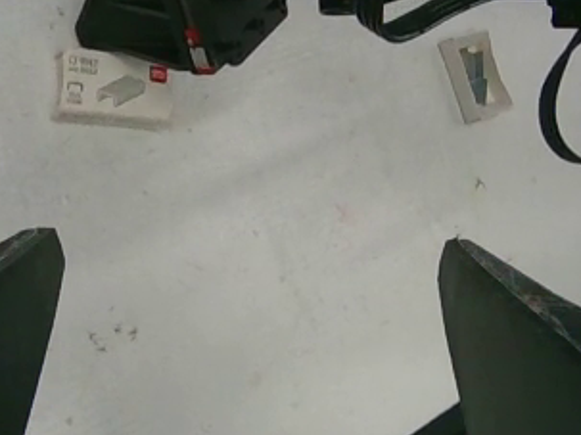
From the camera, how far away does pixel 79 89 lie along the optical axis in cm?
34.2

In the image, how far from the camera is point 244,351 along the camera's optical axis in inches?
14.70

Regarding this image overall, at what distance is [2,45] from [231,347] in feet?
0.581

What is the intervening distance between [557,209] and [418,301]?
0.129 meters

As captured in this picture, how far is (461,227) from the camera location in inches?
17.69

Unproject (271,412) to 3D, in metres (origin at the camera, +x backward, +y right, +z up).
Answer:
(-0.377, -0.010, -0.095)

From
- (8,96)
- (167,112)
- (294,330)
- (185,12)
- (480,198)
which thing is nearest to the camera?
(185,12)

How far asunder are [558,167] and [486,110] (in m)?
0.072

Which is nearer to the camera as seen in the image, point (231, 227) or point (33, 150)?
point (33, 150)

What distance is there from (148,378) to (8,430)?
0.747 ft

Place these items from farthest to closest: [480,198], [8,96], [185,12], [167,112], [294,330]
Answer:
[480,198]
[294,330]
[167,112]
[8,96]
[185,12]

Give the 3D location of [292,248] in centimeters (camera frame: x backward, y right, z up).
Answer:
(-39.3, 0.1, -1.5)

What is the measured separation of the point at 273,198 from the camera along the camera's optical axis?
39.1cm

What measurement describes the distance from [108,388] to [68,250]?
0.064 metres

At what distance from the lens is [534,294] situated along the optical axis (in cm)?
11.1

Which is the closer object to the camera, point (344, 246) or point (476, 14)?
point (344, 246)

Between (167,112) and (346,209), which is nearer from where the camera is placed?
(167,112)

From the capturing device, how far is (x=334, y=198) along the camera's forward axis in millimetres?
408

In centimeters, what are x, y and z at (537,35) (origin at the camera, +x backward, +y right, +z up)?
(-50.1, 16.6, 12.2)

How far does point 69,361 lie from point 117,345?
0.022 m

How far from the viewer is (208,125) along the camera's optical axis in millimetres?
377

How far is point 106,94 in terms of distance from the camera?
349 millimetres

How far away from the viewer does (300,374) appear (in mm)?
387
